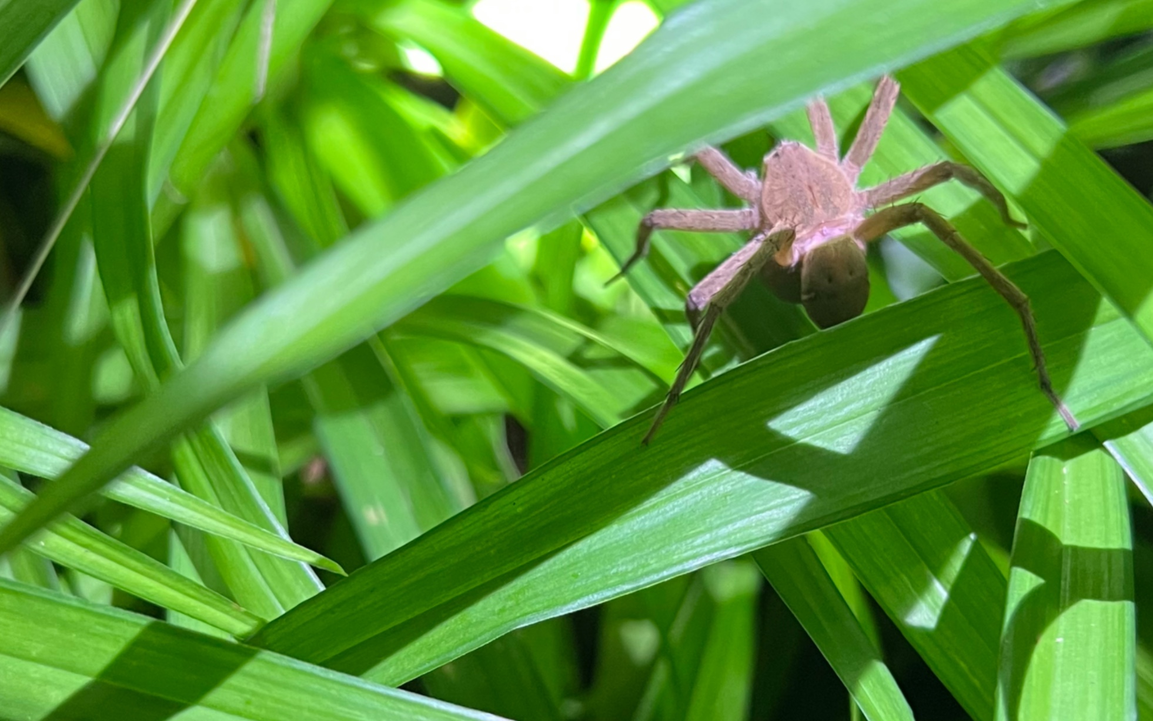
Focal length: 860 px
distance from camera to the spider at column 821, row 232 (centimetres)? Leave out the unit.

9.2

